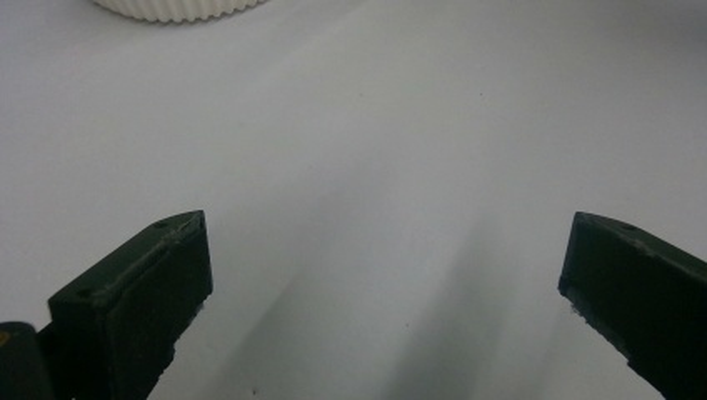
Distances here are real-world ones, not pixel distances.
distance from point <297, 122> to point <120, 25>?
Measured in 3D, the distance from point <297, 122> to point <120, 25> is 12.4 cm.
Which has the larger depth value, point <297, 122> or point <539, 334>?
In this photo, of point <297, 122> and point <539, 334>, the more distant one is point <297, 122>.
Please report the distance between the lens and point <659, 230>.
Along the camera's viewing axis, point <659, 230> is 15.0 cm out.
